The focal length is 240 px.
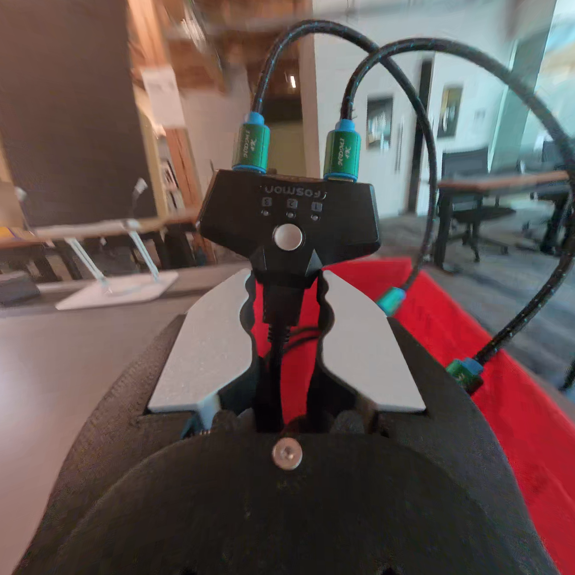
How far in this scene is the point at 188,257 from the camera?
221.4 cm

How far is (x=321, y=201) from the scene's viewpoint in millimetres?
126

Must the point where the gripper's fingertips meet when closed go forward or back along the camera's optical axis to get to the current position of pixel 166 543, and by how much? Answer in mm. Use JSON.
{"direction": "back", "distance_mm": 106}

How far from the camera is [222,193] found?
0.410ft

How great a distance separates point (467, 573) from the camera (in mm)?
37

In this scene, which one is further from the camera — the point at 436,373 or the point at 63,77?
the point at 63,77

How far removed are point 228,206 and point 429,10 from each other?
5597 millimetres

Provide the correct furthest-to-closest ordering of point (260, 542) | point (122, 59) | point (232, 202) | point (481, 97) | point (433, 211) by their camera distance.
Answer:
point (481, 97)
point (122, 59)
point (433, 211)
point (232, 202)
point (260, 542)

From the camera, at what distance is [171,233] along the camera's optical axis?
1.731m

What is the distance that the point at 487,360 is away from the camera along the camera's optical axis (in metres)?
0.145

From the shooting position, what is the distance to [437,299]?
23.6cm

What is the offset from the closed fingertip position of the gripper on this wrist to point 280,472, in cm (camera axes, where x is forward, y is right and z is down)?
(-9.7, -0.1, 4.5)

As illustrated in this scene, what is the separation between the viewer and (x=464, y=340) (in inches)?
7.54

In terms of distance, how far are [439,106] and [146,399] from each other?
17.965ft

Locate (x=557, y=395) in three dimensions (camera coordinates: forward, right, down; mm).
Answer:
(230, 257, 103)

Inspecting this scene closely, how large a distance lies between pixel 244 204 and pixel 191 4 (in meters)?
4.604

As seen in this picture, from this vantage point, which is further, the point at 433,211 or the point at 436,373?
the point at 433,211

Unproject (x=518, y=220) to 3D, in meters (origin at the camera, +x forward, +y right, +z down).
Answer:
(3.241, 3.100, -0.895)

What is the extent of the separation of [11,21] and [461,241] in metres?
3.398

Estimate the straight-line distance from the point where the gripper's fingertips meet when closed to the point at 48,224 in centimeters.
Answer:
61.7

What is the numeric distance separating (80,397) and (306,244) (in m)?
0.344

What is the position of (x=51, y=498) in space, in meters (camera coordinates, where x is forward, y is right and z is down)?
(0.047, -0.046, 0.041)

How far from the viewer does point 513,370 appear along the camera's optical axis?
0.138 metres

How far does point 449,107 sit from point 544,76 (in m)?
1.182

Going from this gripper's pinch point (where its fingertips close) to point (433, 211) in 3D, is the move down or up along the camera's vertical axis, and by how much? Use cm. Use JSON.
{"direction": "up", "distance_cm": 6.1}

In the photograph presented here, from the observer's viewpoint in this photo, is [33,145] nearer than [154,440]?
No

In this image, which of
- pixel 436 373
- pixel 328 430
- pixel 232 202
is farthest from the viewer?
pixel 328 430
